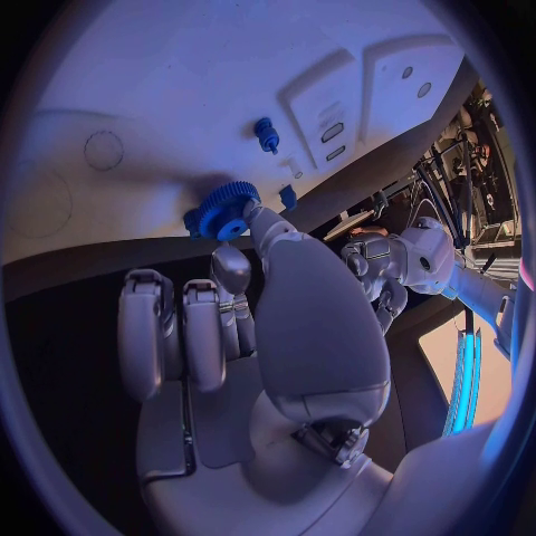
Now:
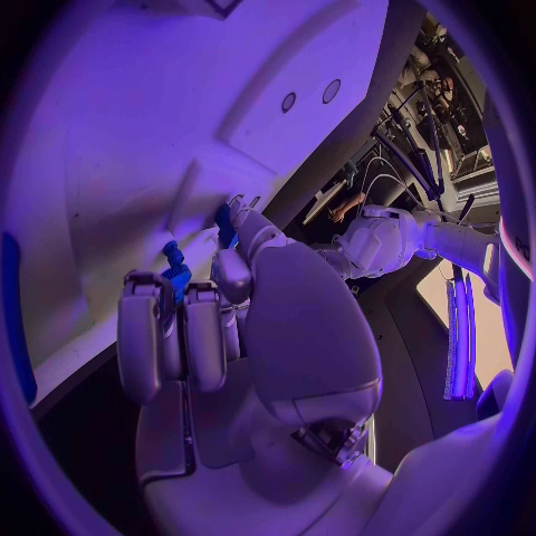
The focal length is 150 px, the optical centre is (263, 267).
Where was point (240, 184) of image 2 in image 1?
[348, 113]
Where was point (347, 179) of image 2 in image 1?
[375, 210]
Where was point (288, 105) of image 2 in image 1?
[405, 72]
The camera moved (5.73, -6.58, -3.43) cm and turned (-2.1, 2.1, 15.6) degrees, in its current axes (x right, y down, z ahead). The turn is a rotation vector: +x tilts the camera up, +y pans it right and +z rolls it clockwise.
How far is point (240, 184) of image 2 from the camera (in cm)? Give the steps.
Match in image 1: (348, 113)
Lens distortion: too large to triangulate
Depth ≈ 12.1 cm
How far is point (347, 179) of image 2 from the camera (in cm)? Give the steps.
Match in image 1: (375, 210)
Lens distortion: too large to triangulate
Depth ≈ 114.4 cm
